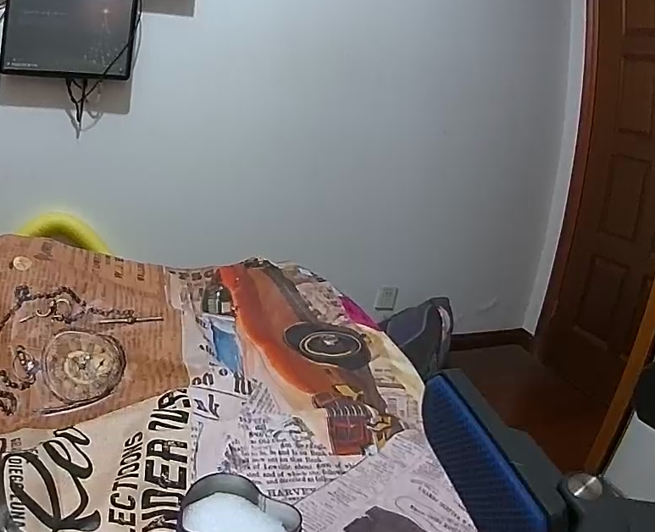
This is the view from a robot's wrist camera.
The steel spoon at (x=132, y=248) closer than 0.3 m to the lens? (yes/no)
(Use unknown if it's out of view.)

unknown

